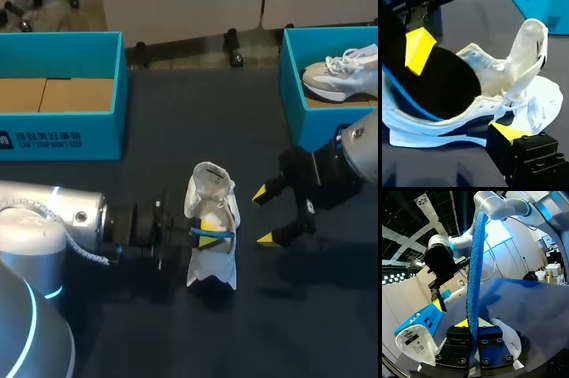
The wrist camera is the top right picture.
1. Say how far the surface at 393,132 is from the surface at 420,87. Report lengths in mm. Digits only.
120
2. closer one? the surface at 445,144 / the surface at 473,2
surface at 445,144
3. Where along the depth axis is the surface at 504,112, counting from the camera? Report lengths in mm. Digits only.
222
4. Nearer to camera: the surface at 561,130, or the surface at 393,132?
surface at 393,132
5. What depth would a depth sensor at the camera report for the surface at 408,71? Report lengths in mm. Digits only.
146
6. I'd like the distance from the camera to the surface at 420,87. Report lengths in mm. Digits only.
157
